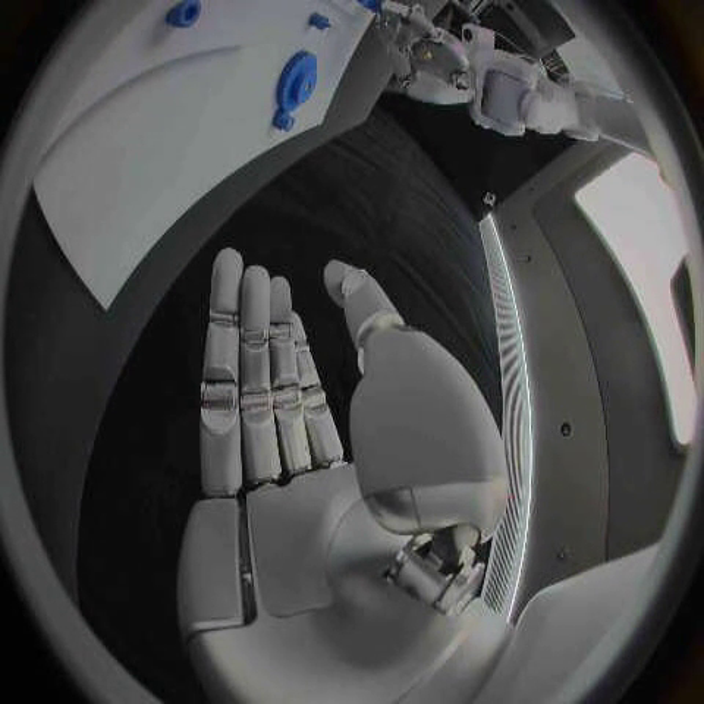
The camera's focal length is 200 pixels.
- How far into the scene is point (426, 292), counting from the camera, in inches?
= 39.0
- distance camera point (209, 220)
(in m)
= 0.178
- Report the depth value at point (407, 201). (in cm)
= 121.6
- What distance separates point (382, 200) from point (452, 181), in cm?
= 210.8
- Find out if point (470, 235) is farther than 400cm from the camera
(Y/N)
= N
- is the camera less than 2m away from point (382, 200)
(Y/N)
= Y
